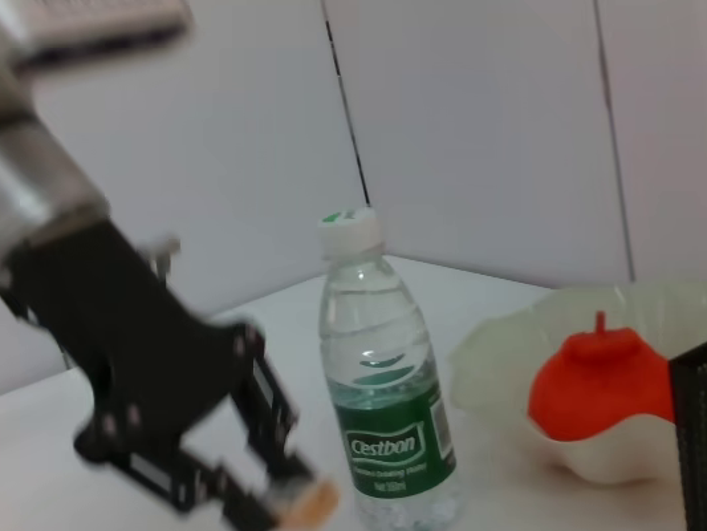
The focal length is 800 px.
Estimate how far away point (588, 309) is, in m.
0.58
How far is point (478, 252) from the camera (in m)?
0.88
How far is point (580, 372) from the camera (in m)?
0.45
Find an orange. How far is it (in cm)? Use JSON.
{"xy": [596, 375], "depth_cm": 44.8}
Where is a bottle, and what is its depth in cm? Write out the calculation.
Location: (386, 402)
Opposite edges: (328, 386), (436, 362)
Apparent span = √((436 - 328)² + (386 - 362)²) = 111 px
Physical span ≈ 5.9 cm
Distance = focal length × physical span / apparent span = 800 × 5.9 / 111 = 42.5 cm
